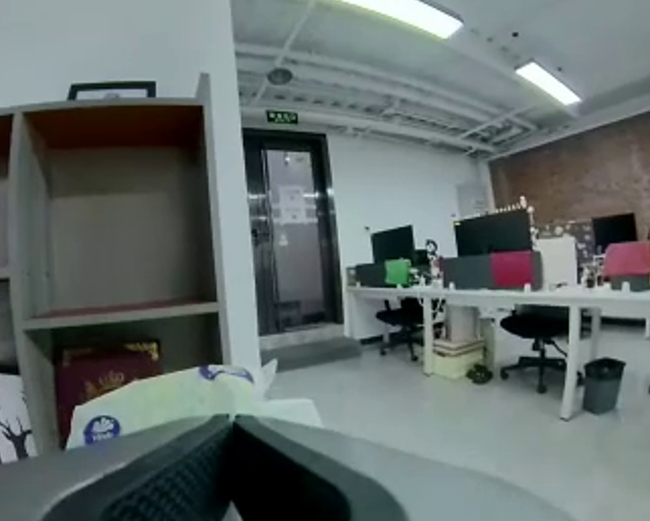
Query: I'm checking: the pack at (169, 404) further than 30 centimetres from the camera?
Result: no
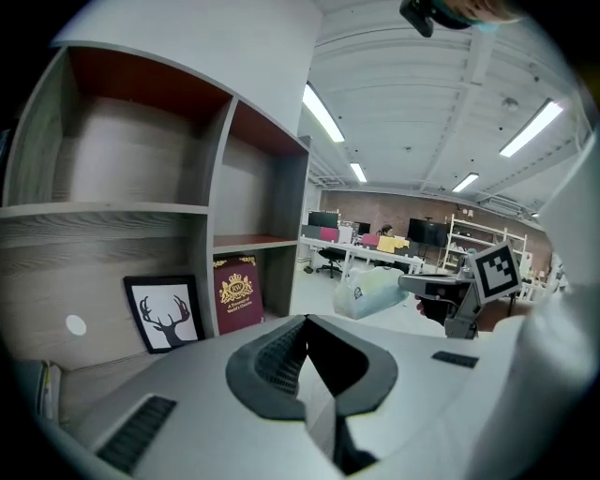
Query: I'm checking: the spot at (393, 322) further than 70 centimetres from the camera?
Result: yes
